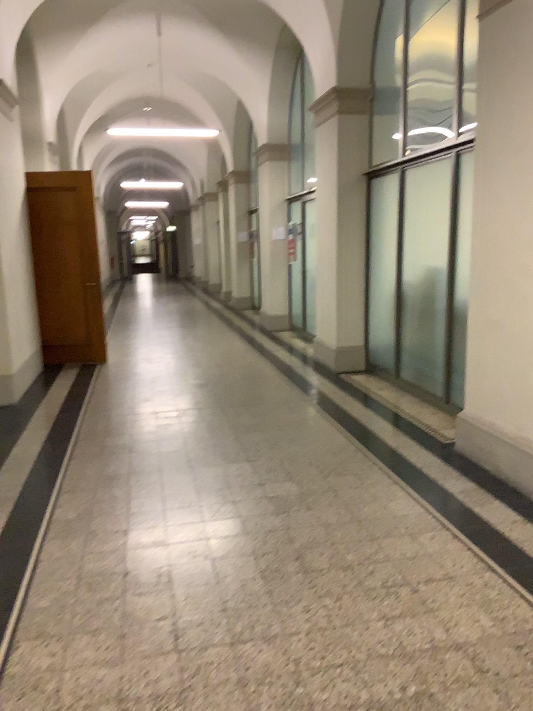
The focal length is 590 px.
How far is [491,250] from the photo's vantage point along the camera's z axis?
148 inches

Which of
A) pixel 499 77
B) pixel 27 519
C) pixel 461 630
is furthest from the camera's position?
pixel 499 77

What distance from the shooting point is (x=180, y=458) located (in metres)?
4.06

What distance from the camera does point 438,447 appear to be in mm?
4215

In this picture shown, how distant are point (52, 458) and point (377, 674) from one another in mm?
2851

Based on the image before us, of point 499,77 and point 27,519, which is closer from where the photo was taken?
point 27,519

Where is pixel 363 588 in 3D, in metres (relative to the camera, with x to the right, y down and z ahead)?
(0.42, 1.03, 2.53)

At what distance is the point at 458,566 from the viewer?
2.69 metres

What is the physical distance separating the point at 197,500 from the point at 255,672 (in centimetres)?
143

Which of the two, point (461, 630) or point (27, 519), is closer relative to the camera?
point (461, 630)

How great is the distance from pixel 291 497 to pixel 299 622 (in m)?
1.16

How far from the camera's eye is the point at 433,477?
3668mm

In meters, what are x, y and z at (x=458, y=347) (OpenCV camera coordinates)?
(1.33, 0.00, 4.07)

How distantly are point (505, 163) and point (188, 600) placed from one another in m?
3.04

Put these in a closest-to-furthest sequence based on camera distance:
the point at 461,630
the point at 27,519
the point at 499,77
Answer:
the point at 461,630 → the point at 27,519 → the point at 499,77

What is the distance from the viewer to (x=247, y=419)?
4.86 metres

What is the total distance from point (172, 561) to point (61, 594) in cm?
50

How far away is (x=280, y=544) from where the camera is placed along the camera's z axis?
293cm

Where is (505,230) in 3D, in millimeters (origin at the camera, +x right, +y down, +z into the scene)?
(1493, -729, 3676)

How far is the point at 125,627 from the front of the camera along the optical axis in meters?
2.30

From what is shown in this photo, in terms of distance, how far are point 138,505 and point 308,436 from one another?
1564 mm

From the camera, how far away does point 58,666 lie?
6.85 ft
